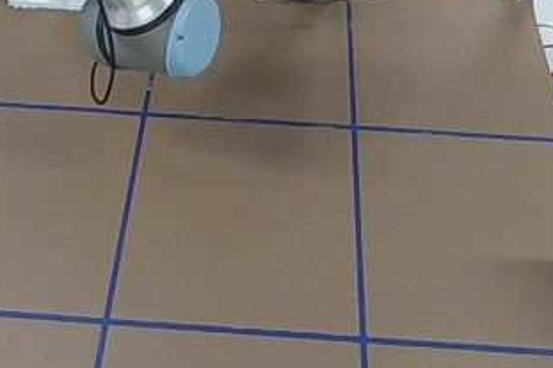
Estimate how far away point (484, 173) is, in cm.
118.4
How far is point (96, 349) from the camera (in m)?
1.002
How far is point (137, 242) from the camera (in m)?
1.101
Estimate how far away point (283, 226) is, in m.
1.120
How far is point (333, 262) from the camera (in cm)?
108.4
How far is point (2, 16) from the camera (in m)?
1.403
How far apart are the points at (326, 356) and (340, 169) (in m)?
0.341
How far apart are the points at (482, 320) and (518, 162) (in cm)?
32.1
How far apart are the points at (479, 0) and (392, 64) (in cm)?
28.7
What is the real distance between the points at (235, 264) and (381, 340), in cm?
25.7
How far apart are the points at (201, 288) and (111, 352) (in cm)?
17.0
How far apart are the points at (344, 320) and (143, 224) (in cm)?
36.7
